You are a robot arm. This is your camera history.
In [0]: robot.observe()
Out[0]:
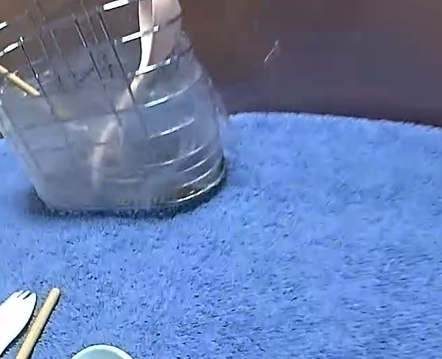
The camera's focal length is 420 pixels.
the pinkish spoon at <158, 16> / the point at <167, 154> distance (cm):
7.9
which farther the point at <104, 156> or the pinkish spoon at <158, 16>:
point at <104, 156>
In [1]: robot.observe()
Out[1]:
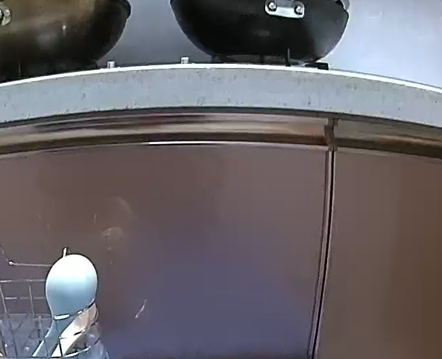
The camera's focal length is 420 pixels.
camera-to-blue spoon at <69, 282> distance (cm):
29.7
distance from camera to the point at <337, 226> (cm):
45.9
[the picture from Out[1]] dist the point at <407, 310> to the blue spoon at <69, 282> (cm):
41.2
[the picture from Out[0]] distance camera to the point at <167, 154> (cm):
23.7
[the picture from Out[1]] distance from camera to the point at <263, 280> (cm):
46.1
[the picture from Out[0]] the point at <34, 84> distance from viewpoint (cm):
22.8
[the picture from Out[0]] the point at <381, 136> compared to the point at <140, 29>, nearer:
point at <140, 29>
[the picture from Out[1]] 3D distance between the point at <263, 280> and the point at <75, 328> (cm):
22.3
